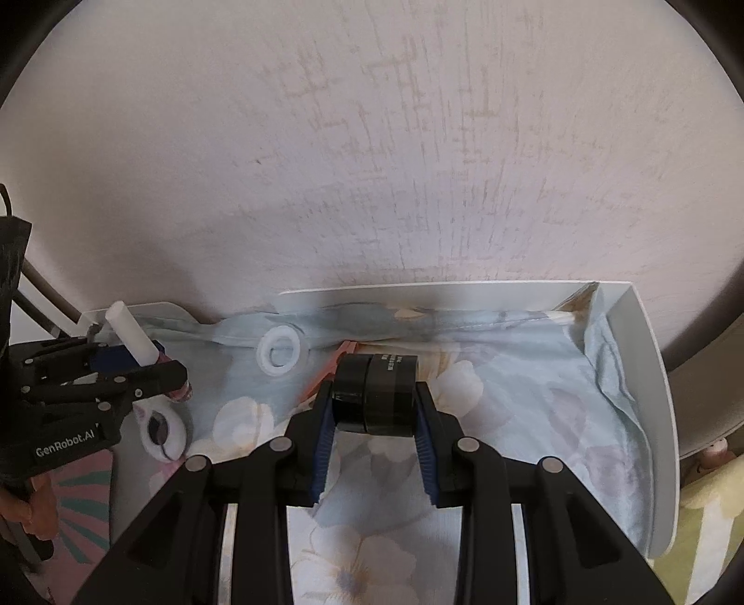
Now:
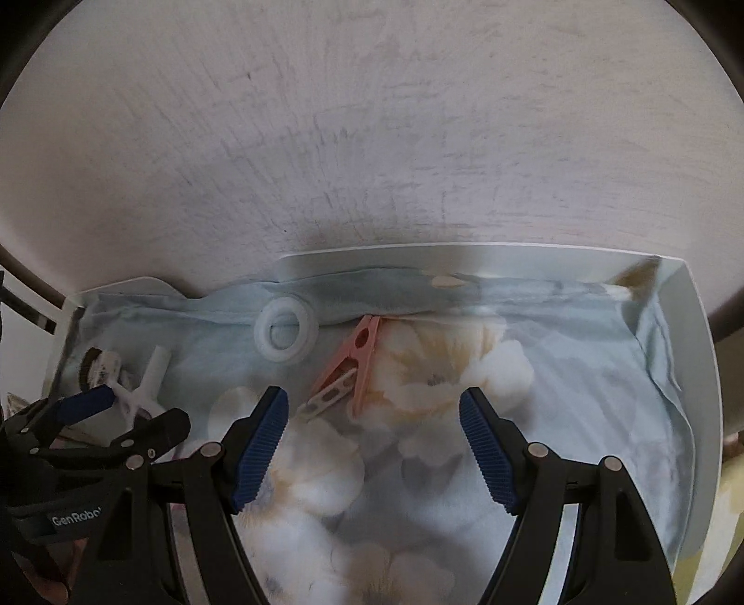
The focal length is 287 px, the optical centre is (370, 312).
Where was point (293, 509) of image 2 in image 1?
hidden
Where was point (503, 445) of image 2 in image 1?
on the gripper
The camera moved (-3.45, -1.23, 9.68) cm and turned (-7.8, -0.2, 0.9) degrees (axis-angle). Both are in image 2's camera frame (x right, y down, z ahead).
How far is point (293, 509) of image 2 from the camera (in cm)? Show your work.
In image 1: hidden, so can't triangulate
Depth ~ 12.0 cm
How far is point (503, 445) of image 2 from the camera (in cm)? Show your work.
In image 1: it moves with the camera, so can't triangulate
Depth ~ 7.0 cm
